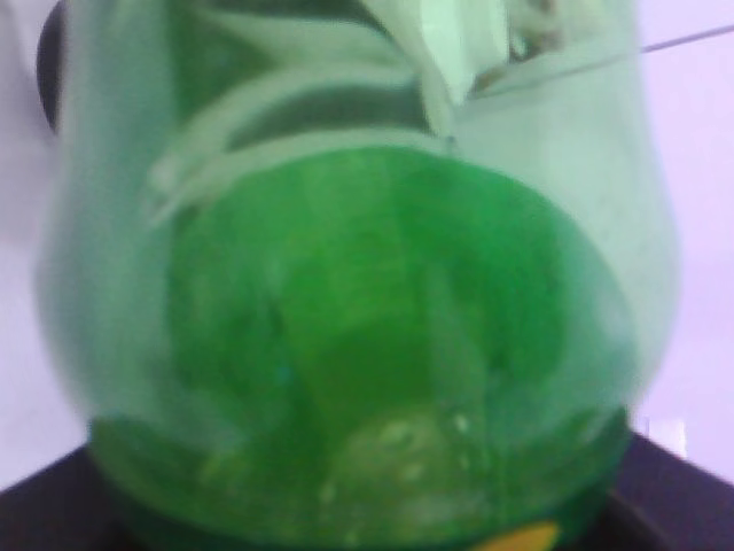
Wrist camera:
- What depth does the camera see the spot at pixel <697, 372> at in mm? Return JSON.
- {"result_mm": 310}
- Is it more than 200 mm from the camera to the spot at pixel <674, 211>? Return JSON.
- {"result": true}
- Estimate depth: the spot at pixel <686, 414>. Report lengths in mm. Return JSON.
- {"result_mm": 309}
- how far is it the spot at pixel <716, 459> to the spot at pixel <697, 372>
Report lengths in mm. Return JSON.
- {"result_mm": 45}
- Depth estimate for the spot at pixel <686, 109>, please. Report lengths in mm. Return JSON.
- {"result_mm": 322}
